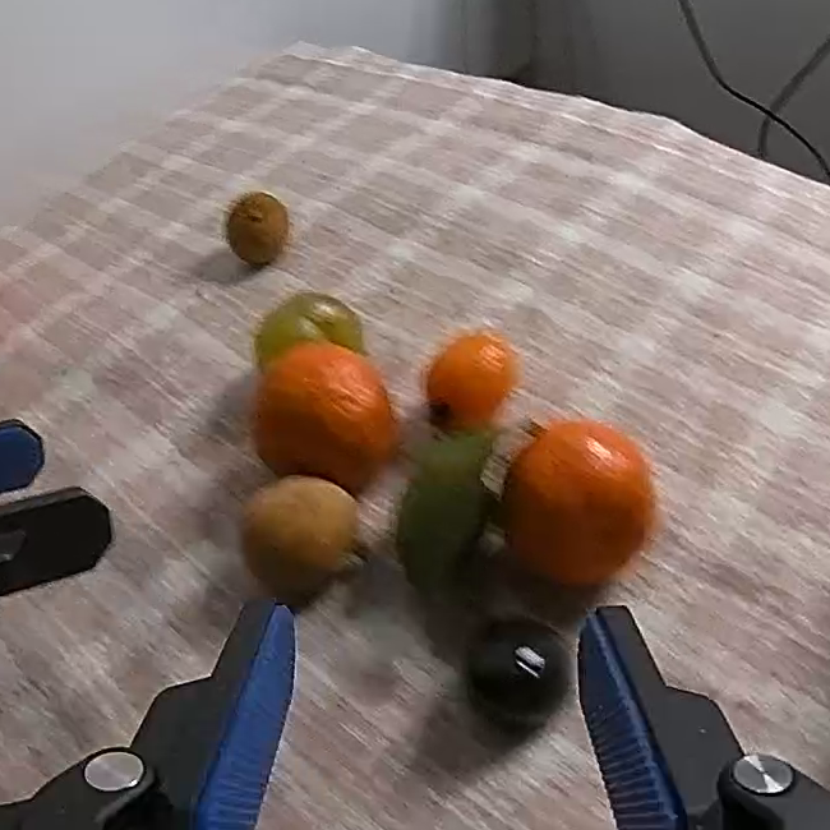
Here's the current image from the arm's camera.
**Question:** If this photo were rotated a quarter turn clockwise, would the brown kiwi-like fruit at <298, 531> end up below or above the small dark round fruit at <515, 665>?
(A) above
(B) below
**Answer:** (A)

**Question:** To turn away from the checked beige cloth at <681, 233>, should the wrist camera pan right or left?
(A) left
(B) right
**Answer:** (A)

**Question:** Compared with the brown kiwi-like fruit at <298, 531>, which side edge of the frame is the green leaf farther from, right or left?
(A) left
(B) right
**Answer:** (A)

**Question:** Viewed upside down, would the small dark round fruit at <515, 665> look higher in the photo than the green leaf?
(A) no
(B) yes
**Answer:** (B)

**Question:** If a push sent the green round fruit at <307, 324> sliding away from the small dark round fruit at <515, 665>, which direction would it head from the camera's viewpoint, left or right?
(A) left
(B) right
**Answer:** (A)

**Question:** If the green round fruit at <307, 324> tows the green leaf behind it, which way is the pair heading in the image, left or right?
(A) right
(B) left
**Answer:** (B)

